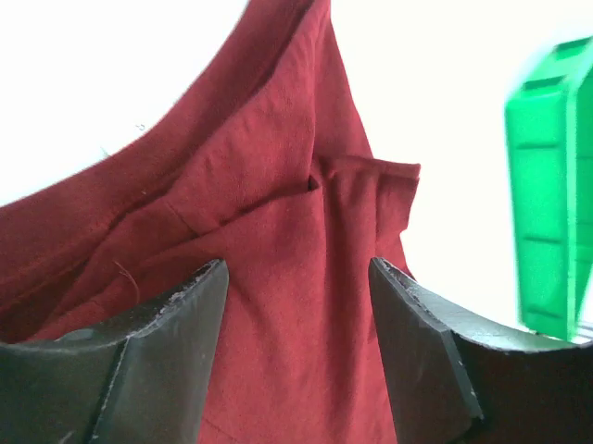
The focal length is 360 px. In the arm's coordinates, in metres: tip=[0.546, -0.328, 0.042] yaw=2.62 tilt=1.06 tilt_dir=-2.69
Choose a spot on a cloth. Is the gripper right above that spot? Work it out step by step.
Cloth: at (258, 176)
Going straight down, the gripper lands at: (267, 262)
Gap right in the picture: about -0.006 m
Gap up in the picture: about 0.038 m
Picture right, in the arm's axes = (cos(yaw), sin(yaw)) = (cos(2.62), sin(2.62)) = (-0.867, 0.498)
Picture up, in the arm's axes = (-sin(yaw), cos(yaw)) = (-0.498, -0.867)
Move = gap right * picture right + gap up * picture up = -0.006 * (-0.867, 0.498) + 0.038 * (-0.498, -0.867) = (-0.014, -0.036) m
Goal = tip + move = (0.546, -0.328) + (-0.014, -0.036) = (0.532, -0.364) m
Length of the move = sqrt((-0.014)^2 + (-0.036)^2) = 0.039 m
Lined up (within 0.02 m)? 0.039 >= 0.02, so no
